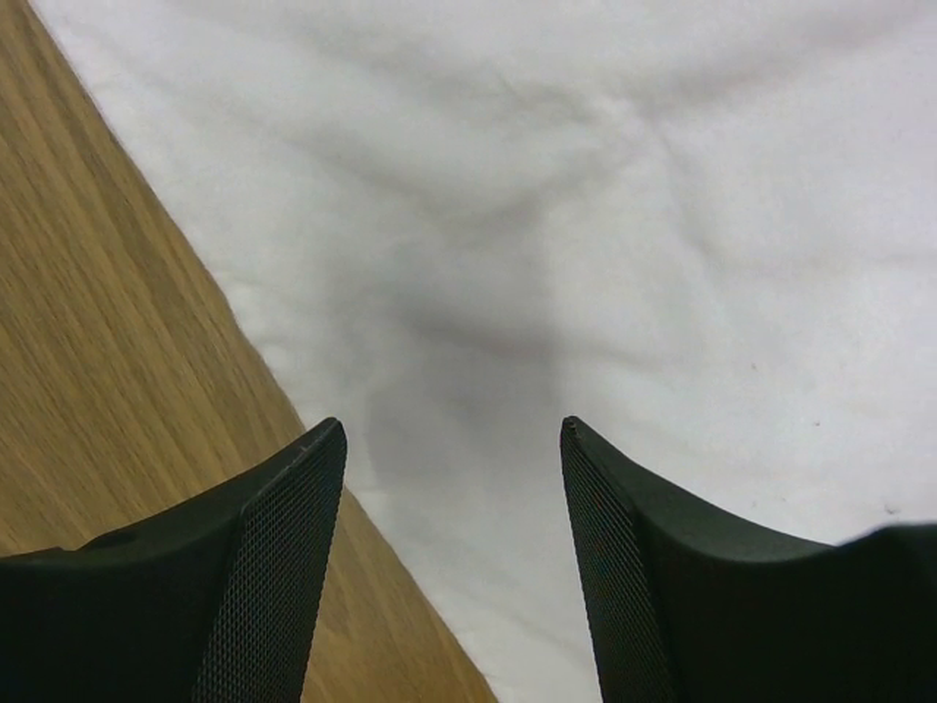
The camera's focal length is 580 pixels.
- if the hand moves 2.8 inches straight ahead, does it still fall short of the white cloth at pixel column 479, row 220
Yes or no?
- No.
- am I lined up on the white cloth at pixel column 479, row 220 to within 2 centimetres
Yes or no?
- No.
